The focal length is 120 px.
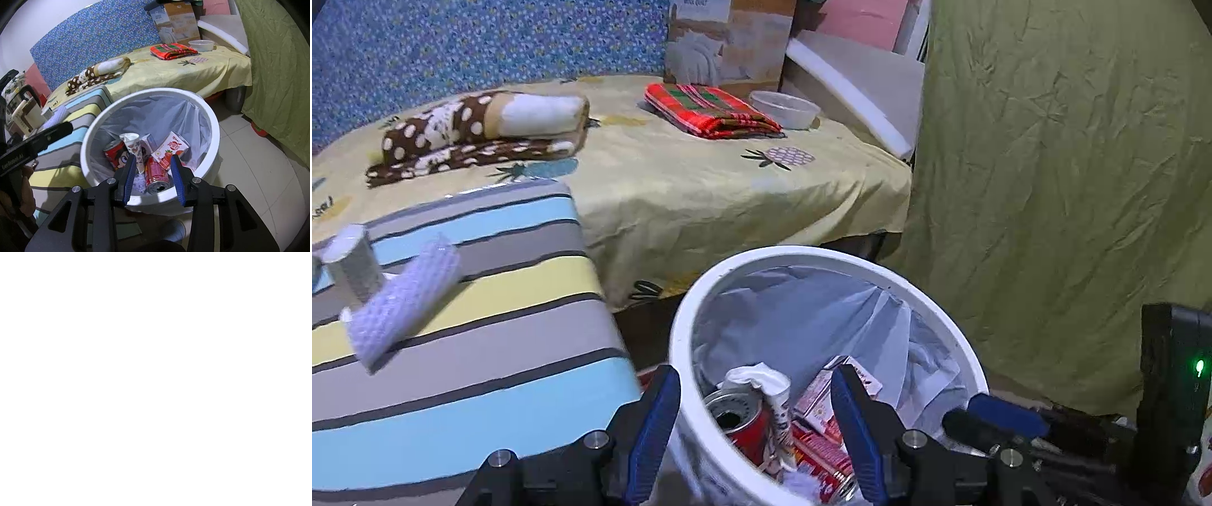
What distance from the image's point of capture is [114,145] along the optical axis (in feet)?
0.813

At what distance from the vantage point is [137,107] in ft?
0.957

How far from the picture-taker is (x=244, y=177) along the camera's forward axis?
47.8 cm

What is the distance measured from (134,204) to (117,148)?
0.140 m

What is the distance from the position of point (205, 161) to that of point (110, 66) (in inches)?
28.70

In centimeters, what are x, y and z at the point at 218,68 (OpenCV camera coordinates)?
(36.2, -32.2, 50.7)

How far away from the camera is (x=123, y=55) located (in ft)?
3.793

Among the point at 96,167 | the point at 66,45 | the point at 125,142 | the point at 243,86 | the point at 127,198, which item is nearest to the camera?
the point at 127,198

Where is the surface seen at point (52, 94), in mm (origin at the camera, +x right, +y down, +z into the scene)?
(-1256, -434, 1069)

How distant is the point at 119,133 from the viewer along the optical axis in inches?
11.58

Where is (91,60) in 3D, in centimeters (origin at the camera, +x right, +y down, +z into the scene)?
(-73.5, -82.9, 115.9)

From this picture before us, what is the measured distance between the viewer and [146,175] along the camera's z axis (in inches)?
9.41

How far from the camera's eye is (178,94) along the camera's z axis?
0.243m

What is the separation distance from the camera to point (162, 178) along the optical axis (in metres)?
0.224

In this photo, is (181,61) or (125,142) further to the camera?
(181,61)

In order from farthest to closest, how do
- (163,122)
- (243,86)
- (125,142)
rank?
(243,86)
(163,122)
(125,142)

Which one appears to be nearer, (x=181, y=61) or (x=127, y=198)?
(x=127, y=198)

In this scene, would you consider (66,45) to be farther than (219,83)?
Yes

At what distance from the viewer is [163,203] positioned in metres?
0.113

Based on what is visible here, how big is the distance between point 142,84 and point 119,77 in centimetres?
21.0

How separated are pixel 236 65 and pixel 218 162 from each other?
2.047ft

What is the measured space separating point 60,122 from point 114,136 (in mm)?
215

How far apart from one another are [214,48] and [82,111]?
1.069 m
